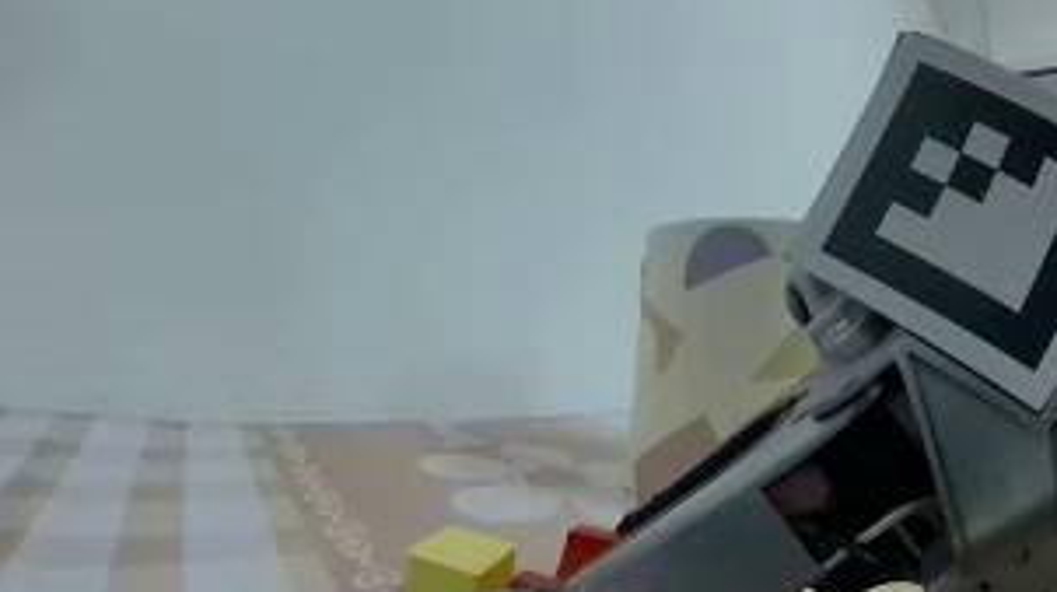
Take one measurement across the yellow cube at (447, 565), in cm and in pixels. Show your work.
Actual size ≈ 3.8 cm
Edge pixels: (405, 575), (511, 551)
Size in the image = √((511 - 405)² + (575 - 551)²) = 109 px
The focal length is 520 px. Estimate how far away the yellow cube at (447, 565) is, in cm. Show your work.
Depth = focal length · actual size / size in the image = 520 · 3.8 / 109 = 18.1 cm
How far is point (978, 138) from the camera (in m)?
0.09
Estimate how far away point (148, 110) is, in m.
0.36
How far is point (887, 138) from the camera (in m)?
0.10
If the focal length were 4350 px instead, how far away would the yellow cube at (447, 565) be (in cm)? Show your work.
Depth = focal length · actual size / size in the image = 4350 · 3.8 / 109 = 151.7 cm
